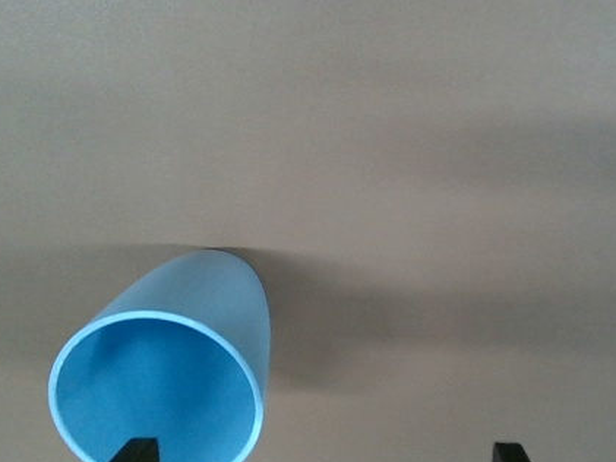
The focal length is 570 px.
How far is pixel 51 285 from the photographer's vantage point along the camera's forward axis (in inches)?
12.59

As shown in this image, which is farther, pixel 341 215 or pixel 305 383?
pixel 305 383

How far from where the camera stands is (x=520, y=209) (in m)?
0.286

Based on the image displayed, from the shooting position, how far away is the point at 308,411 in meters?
0.331

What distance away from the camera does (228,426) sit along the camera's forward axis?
0.251 m

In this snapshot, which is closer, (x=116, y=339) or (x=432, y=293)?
(x=116, y=339)

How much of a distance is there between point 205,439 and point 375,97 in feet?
0.579

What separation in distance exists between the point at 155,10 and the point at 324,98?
0.087 metres

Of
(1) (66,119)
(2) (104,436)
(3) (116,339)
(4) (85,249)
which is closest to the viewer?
(2) (104,436)

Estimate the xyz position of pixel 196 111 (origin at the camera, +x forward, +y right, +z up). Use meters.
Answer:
(0.285, -0.053, 0.058)

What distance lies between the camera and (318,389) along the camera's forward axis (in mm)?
326

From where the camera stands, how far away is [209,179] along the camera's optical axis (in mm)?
295

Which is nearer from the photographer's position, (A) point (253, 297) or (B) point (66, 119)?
(A) point (253, 297)

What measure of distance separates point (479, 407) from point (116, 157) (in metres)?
0.242

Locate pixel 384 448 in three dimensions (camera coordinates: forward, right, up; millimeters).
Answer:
(335, 46, -131)

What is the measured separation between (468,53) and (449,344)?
156 millimetres

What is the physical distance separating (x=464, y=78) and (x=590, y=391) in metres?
0.195

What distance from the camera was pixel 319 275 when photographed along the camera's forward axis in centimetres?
30.6

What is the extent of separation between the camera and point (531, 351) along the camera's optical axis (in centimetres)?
30.9

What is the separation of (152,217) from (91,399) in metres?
0.099

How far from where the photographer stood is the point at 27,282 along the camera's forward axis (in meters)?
0.320

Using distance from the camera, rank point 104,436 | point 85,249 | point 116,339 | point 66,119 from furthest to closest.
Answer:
point 85,249
point 66,119
point 116,339
point 104,436

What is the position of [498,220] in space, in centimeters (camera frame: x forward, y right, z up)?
(28.8, 10.0, 0.6)
